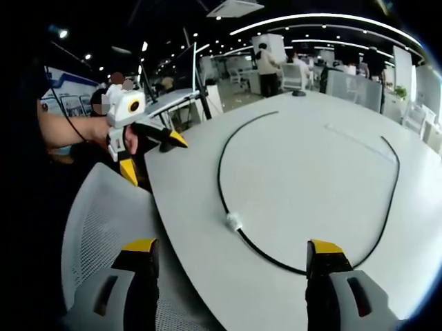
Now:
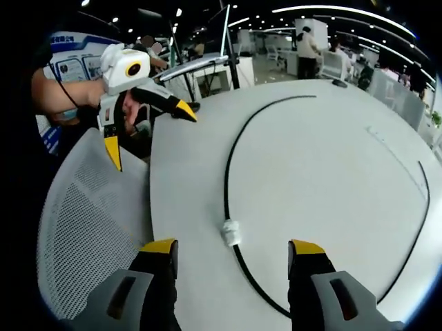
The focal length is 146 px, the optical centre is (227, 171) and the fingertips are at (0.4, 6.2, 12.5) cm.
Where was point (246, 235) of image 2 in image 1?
[245, 221]
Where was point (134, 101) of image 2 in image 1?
[133, 135]
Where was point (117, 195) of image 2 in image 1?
[128, 225]
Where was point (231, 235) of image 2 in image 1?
[234, 222]
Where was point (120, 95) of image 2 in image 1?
[124, 128]
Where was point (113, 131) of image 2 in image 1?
[126, 156]
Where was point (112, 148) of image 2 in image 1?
[128, 168]
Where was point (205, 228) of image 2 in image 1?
[213, 224]
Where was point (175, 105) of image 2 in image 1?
[169, 135]
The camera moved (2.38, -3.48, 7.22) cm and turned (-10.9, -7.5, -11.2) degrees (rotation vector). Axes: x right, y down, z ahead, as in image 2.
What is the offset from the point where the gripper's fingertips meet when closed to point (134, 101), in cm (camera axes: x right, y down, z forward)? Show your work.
Match in image 1: (133, 135)
Lens distortion: too large to triangulate
Depth by eye ≈ 20.0 cm
Right of the camera ≈ -16.7 cm
Down from the camera ≈ -12.5 cm
Offset = (right, down, depth) - fingertips = (-16.7, -12.5, 20.0) - (0.4, 6.2, 12.5) = (-17.1, -18.7, 7.5) cm
Is that point where the fingertips would close? no
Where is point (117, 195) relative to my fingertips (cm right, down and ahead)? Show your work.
Match in image 1: (128, 225)
Lens distortion: too large to triangulate
Depth by eye ≈ 21.0 cm
Right of the camera ≈ -20.2 cm
Down from the camera ≈ 4.4 cm
Offset = (right, down, depth) - fingertips = (-20.2, 4.4, 21.0) - (0.4, 6.2, 12.5) = (-20.6, -1.8, 8.5) cm
Is that point where the fingertips would close? no
